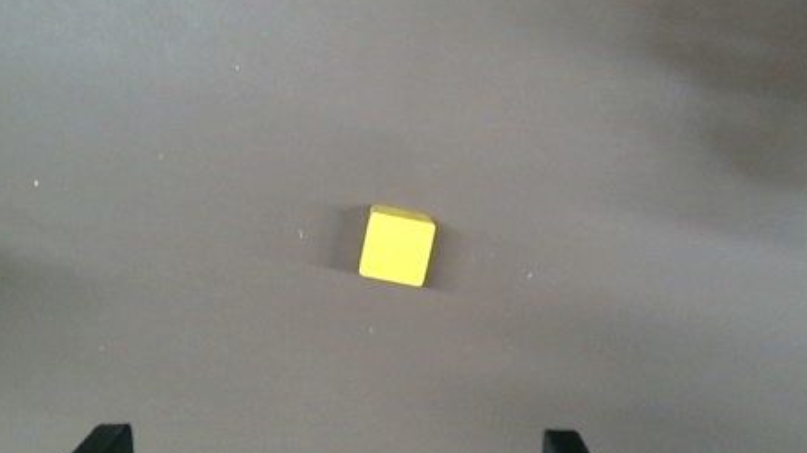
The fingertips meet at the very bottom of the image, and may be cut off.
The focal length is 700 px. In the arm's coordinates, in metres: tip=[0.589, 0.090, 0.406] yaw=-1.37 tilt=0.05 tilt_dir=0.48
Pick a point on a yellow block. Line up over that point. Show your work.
Yellow block: at (399, 236)
Going straight down, the gripper lands at: (378, 238)
Error right in the picture ≈ 0.016 m
Error up in the picture ≈ 0.001 m
Picture right, in the arm's axes = (cos(yaw), sin(yaw)) = (cos(-1.37), sin(-1.37)) = (0.199, -0.980)
Picture up, in the arm's axes = (-sin(yaw), cos(yaw)) = (0.980, 0.199)
Move = error right × picture right + error up × picture up = 0.016 × (0.199, -0.980) + 0.001 × (0.980, 0.199) = (0.004, -0.015) m
Goal = tip + move = (0.589, 0.090) + (0.004, -0.015) = (0.593, 0.075) m
Distance to move = √(0.004² + (-0.015)²) = 0.016 m
Lined up already (within 0.02 m)? 0.016 < 0.02, so yes
